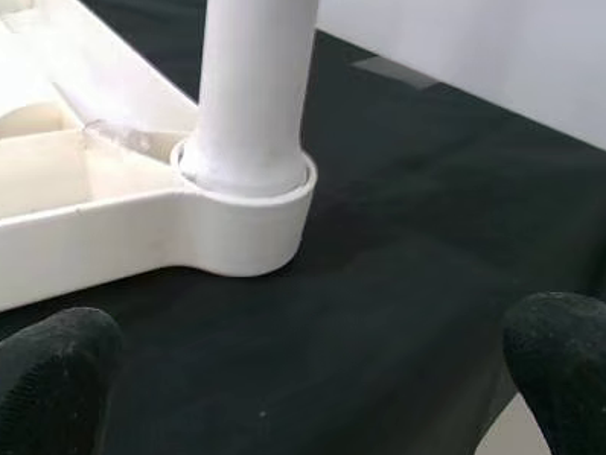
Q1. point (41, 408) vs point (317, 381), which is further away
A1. Point (317, 381)

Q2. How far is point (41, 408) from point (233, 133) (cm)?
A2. 19.5 centimeters

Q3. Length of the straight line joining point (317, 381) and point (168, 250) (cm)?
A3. 8.4 centimeters

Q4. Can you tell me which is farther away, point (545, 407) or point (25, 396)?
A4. Point (545, 407)

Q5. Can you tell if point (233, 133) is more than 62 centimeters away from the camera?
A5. No

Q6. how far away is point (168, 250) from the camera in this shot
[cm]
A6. 26.2 centimeters

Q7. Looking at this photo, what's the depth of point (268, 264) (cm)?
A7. 27.7 centimeters

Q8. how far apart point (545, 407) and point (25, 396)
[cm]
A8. 7.0 centimeters

